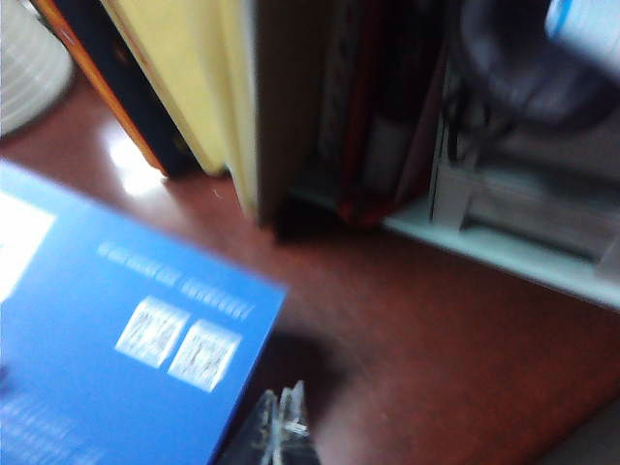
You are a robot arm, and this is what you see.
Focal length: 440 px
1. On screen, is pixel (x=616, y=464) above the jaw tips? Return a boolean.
False.
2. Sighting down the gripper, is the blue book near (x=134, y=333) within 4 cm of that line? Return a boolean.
False
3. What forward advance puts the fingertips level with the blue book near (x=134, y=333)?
That'd be 7.2 cm.
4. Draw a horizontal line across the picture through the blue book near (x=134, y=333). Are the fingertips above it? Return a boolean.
False.
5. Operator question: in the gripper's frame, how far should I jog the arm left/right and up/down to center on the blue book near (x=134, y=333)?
It's 6.9 cm left and 5.2 cm down.
